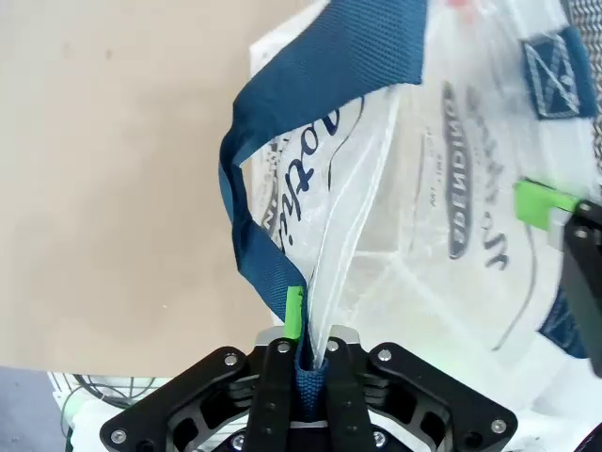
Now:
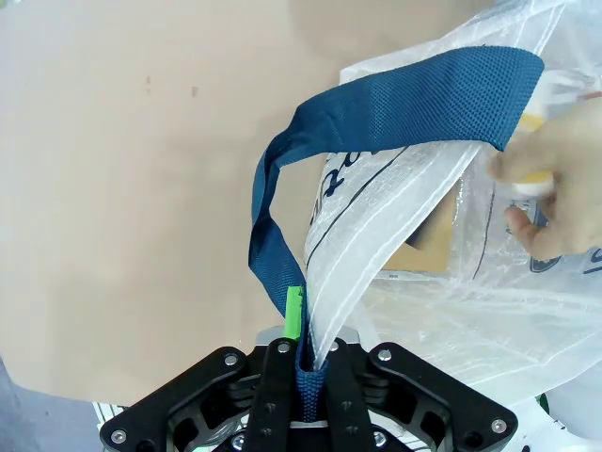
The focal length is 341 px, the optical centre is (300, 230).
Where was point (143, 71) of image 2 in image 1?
[63, 40]
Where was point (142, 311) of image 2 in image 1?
[71, 279]
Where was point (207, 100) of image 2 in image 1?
[122, 64]
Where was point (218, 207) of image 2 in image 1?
[134, 172]
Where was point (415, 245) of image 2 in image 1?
hidden
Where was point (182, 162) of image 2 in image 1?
[99, 129]
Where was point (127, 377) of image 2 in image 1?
[65, 345]
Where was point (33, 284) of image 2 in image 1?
out of view
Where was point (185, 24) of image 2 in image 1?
out of view
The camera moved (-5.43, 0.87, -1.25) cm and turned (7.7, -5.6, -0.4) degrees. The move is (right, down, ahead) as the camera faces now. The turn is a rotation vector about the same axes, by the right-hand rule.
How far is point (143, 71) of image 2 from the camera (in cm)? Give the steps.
Match in image 1: (63, 40)
Lens distortion: too large to triangulate
Depth ≈ 33.6 cm
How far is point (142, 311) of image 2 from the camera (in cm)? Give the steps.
Match in image 1: (71, 279)
Lens distortion: too large to triangulate
Depth ≈ 38.0 cm
